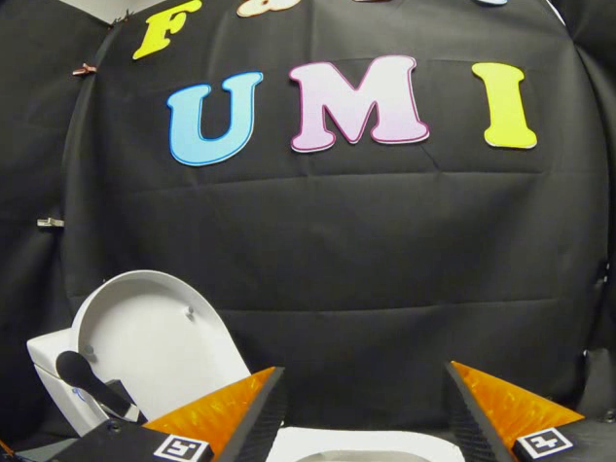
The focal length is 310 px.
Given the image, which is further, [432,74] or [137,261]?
[137,261]

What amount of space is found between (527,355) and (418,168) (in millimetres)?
704

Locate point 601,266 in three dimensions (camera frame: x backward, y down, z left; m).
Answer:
(-0.618, 0.121, -0.864)

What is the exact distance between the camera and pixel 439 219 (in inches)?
28.78

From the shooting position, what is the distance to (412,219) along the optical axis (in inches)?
29.36

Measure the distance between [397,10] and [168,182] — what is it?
96.4 cm

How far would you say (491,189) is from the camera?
27.50 inches

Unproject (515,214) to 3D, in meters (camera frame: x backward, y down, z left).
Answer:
(-0.685, -0.052, -0.533)

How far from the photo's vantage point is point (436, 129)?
72.7 centimetres

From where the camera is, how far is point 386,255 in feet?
2.498

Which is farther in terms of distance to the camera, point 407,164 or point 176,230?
point 176,230

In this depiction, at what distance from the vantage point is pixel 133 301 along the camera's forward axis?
1.436 feet

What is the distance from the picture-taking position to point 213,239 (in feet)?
2.821

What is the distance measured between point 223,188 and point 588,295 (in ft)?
3.735

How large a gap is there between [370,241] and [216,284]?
0.452 meters

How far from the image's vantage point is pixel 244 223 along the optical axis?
2.750ft

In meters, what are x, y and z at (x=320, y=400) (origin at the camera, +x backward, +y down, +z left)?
(-0.805, 0.575, -0.014)

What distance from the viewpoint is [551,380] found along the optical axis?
65.6 cm

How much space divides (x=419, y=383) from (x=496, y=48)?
1202mm

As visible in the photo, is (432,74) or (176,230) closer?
(432,74)

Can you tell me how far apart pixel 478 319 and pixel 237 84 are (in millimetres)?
1043
